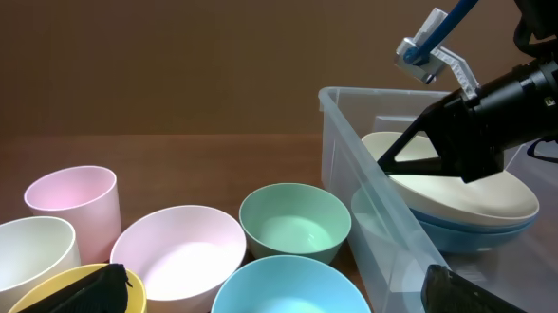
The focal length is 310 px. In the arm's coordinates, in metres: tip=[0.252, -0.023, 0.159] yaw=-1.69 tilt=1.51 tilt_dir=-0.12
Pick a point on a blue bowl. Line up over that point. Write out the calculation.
Blue bowl: pixel (504, 230)
Where the gripper would land: below the picture
Gap right in the picture ≈ 0.223 m
Gap up in the picture ≈ 0.159 m
Picture right, in the arm's axes = (cos(yaw), sin(yaw)) = (cos(-1.69), sin(-1.69)) = (-0.119, -0.993)
Picture up, in the arm's axes = (-sin(yaw), cos(yaw)) = (0.993, -0.119)
Move = gap right · picture right + gap up · picture up = 0.223 · (-0.119, -0.993) + 0.159 · (0.993, -0.119) = (0.131, -0.240) m
Goal = tip + move = (0.252, -0.023) + (0.131, -0.240) = (0.383, -0.263) m
Distance to move = √(0.131² + (-0.240)²) = 0.273 m
Lined up before moving (within 0.02 m)? 0.273 ≥ 0.02, so no
